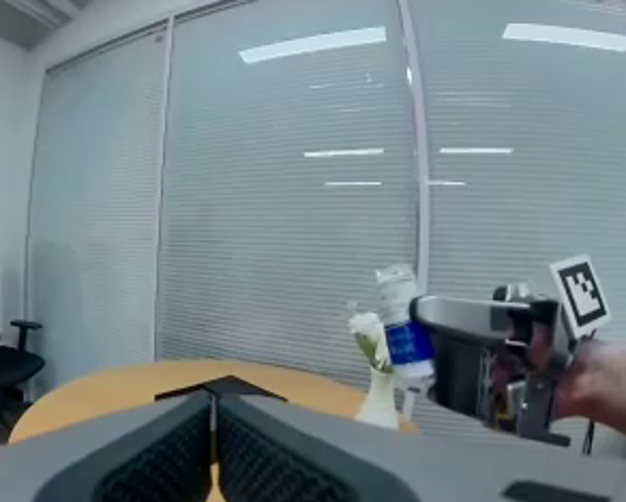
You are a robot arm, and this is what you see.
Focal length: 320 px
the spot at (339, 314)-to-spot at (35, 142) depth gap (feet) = 0.9
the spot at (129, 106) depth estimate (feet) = 4.6
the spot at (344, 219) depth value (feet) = 4.0
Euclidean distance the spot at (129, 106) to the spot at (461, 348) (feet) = 5.7
